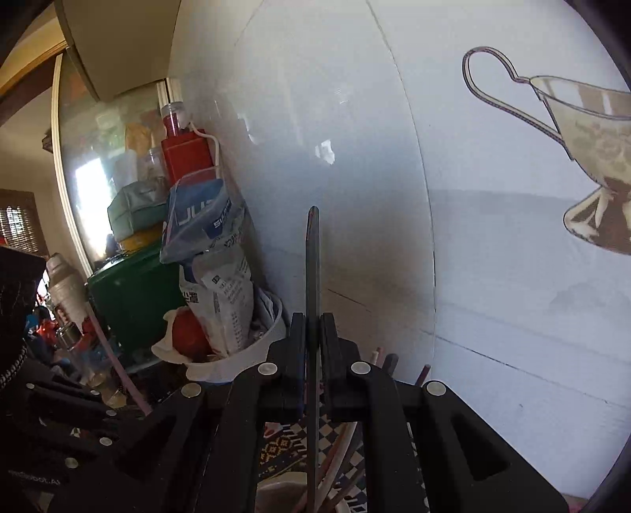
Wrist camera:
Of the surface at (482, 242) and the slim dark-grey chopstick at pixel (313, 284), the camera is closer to the surface at (482, 242).
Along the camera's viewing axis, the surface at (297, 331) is 10.3 cm out.
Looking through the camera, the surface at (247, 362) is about 29.8 cm away.
